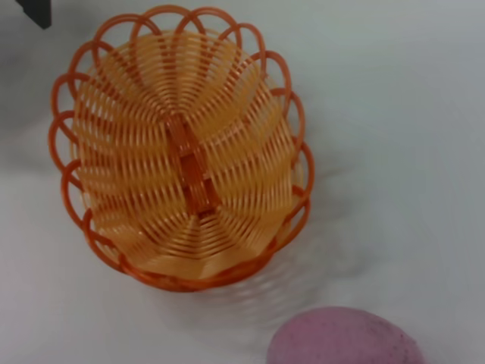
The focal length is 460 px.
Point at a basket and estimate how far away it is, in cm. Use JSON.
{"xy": [187, 172], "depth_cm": 25.8}
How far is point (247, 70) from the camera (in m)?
0.265
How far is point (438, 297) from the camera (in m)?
0.220
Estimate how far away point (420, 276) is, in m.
0.226
